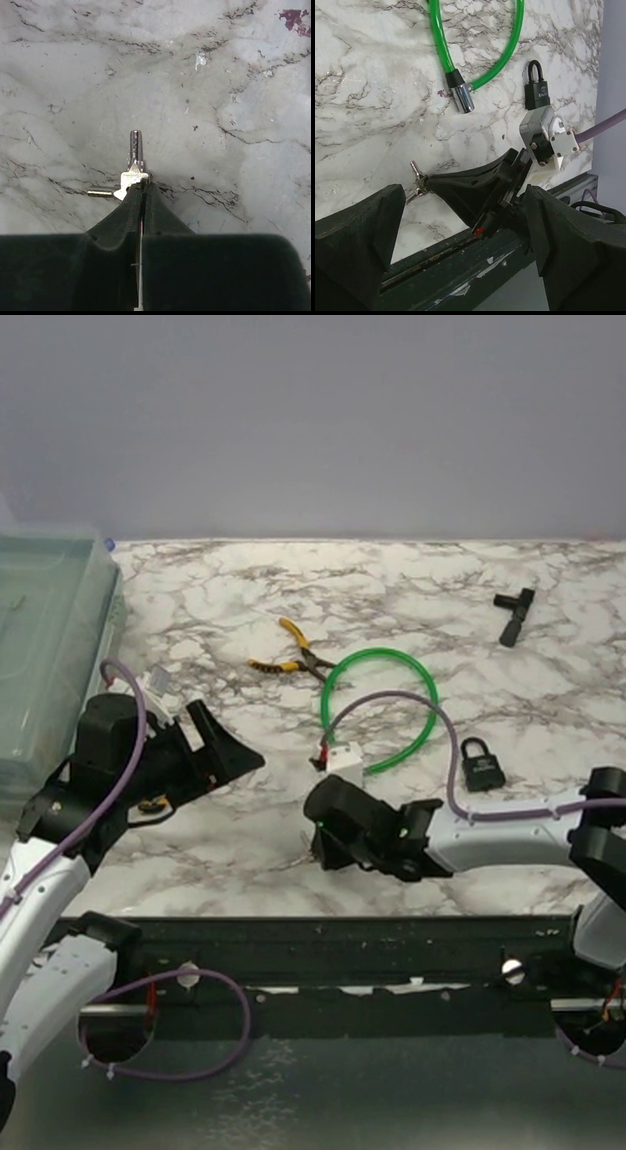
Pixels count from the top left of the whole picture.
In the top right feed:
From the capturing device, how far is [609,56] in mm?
724

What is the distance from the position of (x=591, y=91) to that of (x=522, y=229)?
587 millimetres

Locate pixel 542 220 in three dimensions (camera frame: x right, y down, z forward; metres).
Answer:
(0.032, 0.029, 0.112)

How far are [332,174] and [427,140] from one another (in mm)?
118

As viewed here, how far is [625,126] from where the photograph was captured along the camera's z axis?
28.39 inches

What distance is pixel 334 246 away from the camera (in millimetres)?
78

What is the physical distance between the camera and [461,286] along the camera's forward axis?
410 millimetres

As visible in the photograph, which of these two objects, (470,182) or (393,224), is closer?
(393,224)

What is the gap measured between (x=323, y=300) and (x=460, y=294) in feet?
1.25

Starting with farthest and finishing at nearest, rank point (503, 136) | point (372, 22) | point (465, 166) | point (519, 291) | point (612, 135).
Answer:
point (612, 135)
point (519, 291)
point (503, 136)
point (465, 166)
point (372, 22)

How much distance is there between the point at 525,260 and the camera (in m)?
0.55

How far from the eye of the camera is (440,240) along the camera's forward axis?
0.37m

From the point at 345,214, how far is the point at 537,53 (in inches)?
18.93

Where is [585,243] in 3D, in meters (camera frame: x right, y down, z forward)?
(0.032, 0.024, 0.069)

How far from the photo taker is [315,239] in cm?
7.1

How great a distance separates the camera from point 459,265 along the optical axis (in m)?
0.40

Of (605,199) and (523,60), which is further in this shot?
(605,199)
